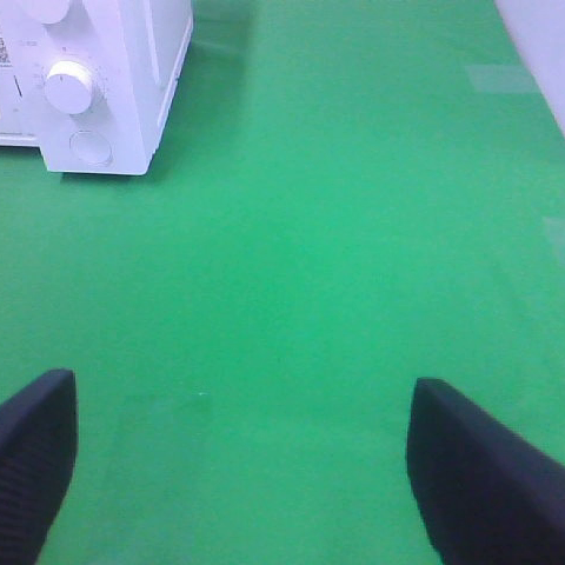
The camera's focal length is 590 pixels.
How far left/right, up/down and in/out from the fingertips is the white microwave at [125, 71]? Answer: It needs 3.3 inches to the left, 1.9 inches up and 14.5 inches forward.
